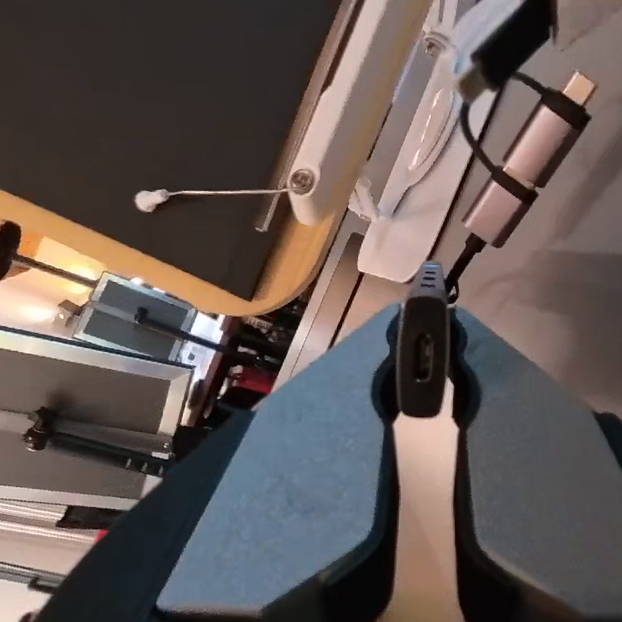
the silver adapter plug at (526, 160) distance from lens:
0.161 metres
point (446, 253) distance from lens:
0.308 metres
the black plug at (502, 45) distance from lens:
0.139 metres
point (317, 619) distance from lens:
0.066 metres
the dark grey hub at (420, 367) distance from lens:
0.096 metres
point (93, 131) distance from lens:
0.325 metres
